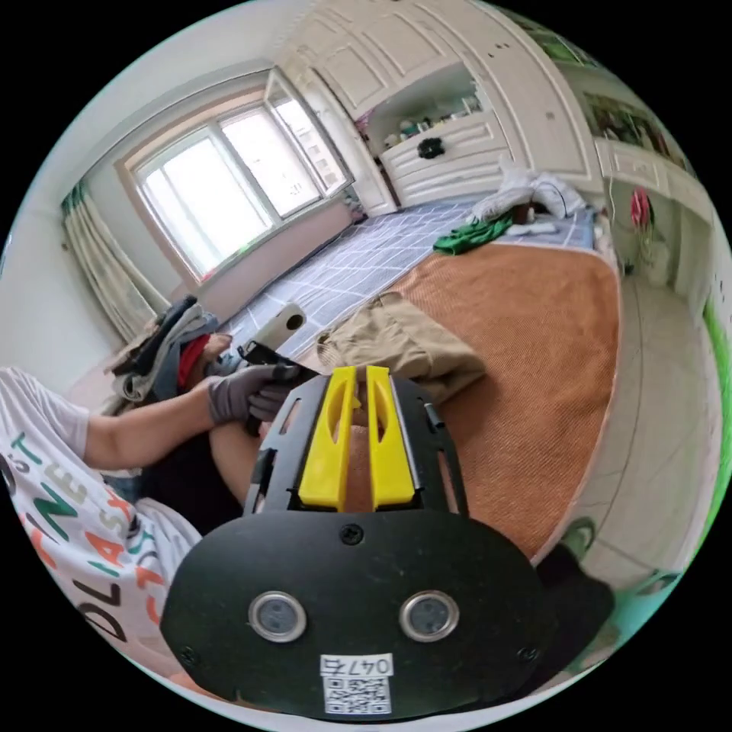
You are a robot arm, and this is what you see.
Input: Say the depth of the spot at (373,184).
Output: 133.9 cm
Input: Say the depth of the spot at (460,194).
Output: 99.0 cm
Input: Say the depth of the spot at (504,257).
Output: 48.8 cm
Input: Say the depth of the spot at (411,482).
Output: 6.3 cm
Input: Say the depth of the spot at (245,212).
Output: 150.9 cm
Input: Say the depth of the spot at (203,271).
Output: 148.0 cm
